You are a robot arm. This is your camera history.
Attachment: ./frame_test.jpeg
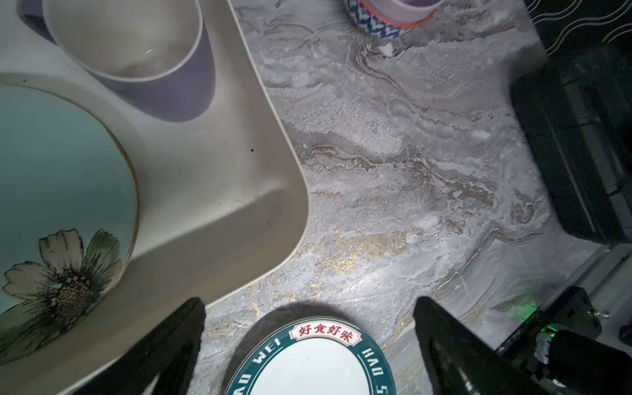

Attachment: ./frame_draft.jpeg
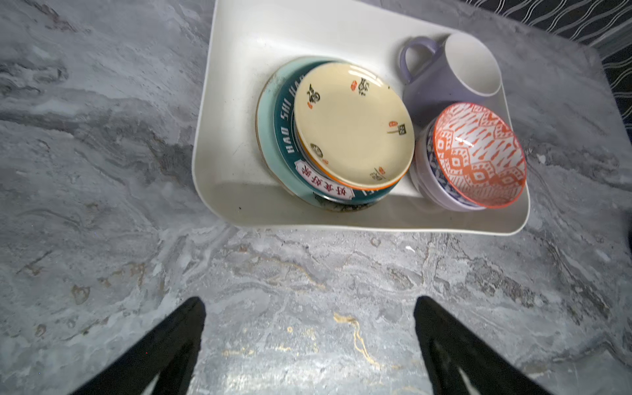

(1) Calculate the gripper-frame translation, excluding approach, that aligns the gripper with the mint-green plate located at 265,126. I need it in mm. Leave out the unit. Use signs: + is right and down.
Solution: (-49, -32)
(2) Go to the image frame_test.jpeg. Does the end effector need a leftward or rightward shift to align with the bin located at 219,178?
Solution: left
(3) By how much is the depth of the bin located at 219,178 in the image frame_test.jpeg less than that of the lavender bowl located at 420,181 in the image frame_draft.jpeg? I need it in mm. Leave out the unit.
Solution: 56
